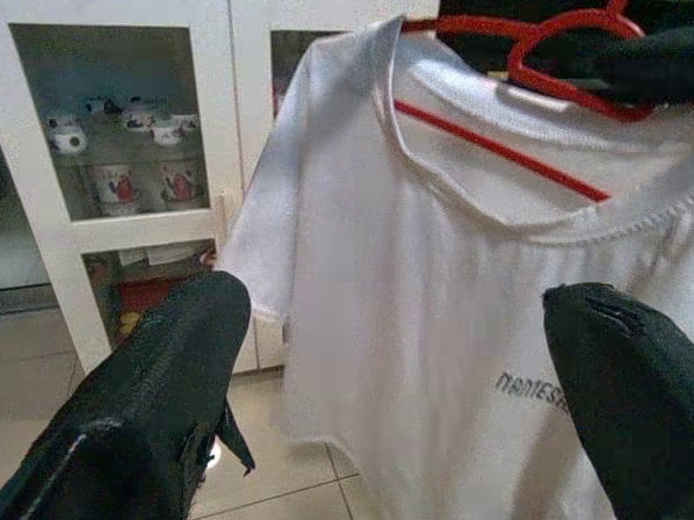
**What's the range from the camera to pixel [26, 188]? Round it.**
0.72m.

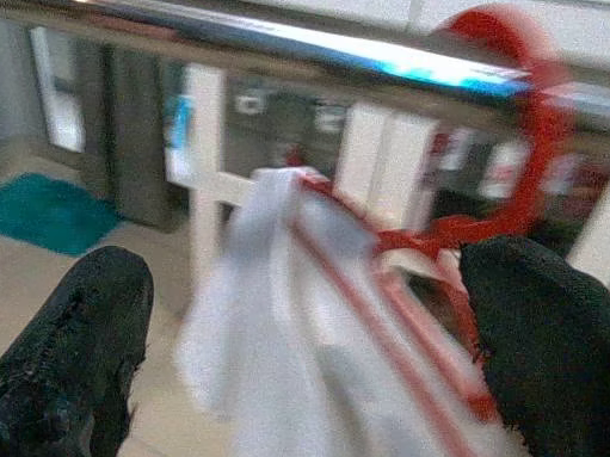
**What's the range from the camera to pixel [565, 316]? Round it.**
0.07m.

